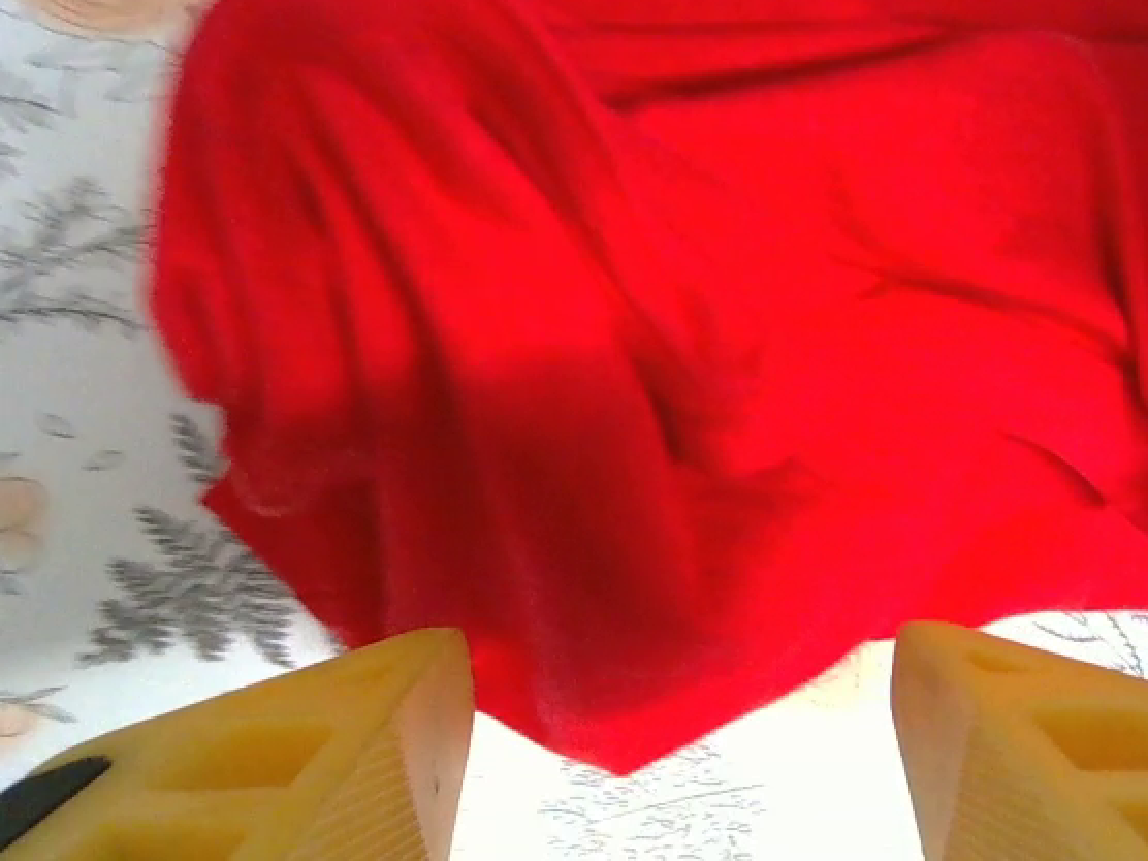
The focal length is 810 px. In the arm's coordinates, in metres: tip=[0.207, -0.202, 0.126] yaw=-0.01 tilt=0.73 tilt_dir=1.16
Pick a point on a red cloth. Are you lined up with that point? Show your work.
Red cloth: pixel (897, 102)
Spot straight below the gripper: (581, 620)
Gap right in the picture ≈ 0.072 m
Gap up in the picture ≈ 0.112 m
Picture right, in the arm's axes = (cos(yaw), sin(yaw)) = (cos(-0.01), sin(-0.01)) = (1.000, -0.010)
Picture up, in the arm's axes = (-sin(yaw), cos(yaw)) = (0.010, 1.000)
Move = gap right × picture right + gap up × picture up = 0.072 × (1.000, -0.010) + 0.112 × (0.010, 1.000) = (0.073, 0.111) m
Goal = tip + move = (0.207, -0.202) + (0.073, 0.111) = (0.280, -0.091) m
Length of the move = √(0.073² + 0.111²) = 0.133 m
Lined up (within 0.02 m)? 0.133 ≥ 0.02, so no
